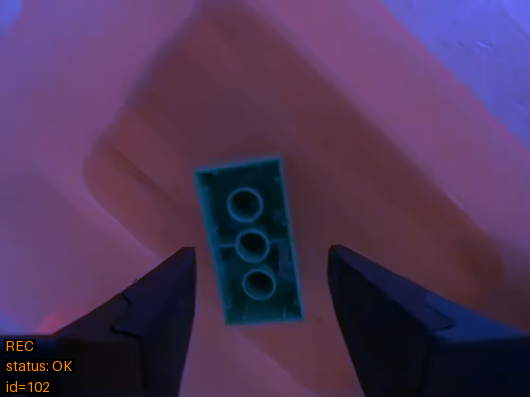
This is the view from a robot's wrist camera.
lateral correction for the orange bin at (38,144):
Left 9.9 cm
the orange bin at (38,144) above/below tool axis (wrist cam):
Up 2.2 cm
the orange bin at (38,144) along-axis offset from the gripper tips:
6.6 cm
